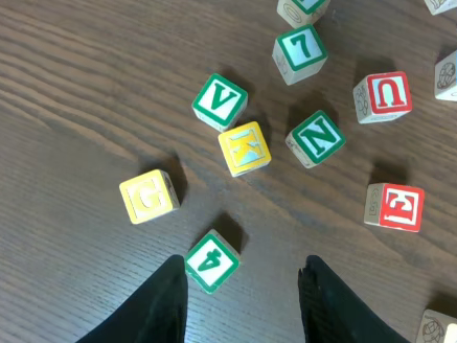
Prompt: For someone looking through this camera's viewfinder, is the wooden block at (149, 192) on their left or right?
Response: Left

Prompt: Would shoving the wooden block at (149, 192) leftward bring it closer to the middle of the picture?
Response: No

